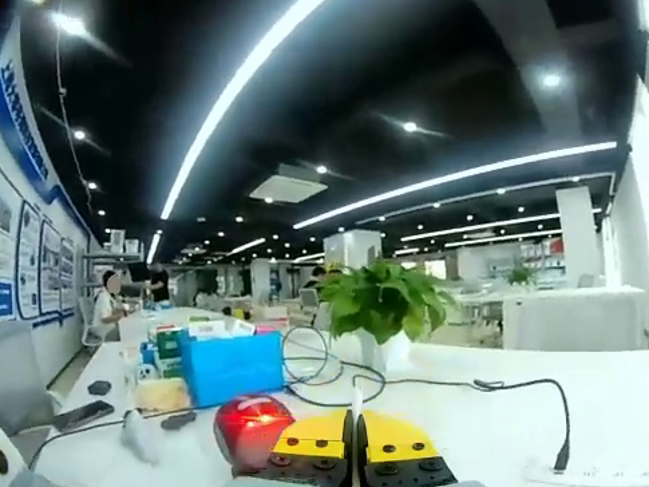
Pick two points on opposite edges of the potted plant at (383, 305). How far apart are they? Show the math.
Actual size ≈ 23.7 cm
Endpoints: (350, 272), (417, 339)
Apparent size = √((417 - 350)² + (339 - 272)²) = 95 px
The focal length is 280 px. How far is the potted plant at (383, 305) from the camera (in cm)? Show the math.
Distance from the camera = focal length × actual size / apparent size = 280 × 23.7 / 95 = 69.9 cm
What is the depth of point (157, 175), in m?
3.12
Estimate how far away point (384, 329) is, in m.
0.70
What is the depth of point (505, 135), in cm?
289.0
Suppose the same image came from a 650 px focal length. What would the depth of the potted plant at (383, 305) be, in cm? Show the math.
Distance from the camera = focal length × actual size / apparent size = 650 × 23.7 / 95 = 162.2 cm
